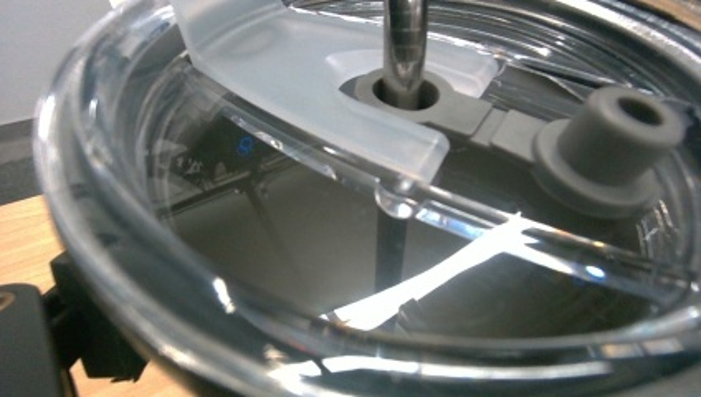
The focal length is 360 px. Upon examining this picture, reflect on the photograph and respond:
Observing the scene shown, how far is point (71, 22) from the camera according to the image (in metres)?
1.295

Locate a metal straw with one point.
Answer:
(407, 42)

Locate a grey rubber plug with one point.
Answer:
(612,141)

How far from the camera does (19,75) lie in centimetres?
132.1

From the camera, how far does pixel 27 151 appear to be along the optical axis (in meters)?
1.386

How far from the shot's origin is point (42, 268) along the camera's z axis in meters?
0.319

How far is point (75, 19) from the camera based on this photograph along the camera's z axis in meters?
1.294

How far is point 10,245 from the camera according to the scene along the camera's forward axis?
0.334m

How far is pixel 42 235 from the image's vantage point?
34.5cm
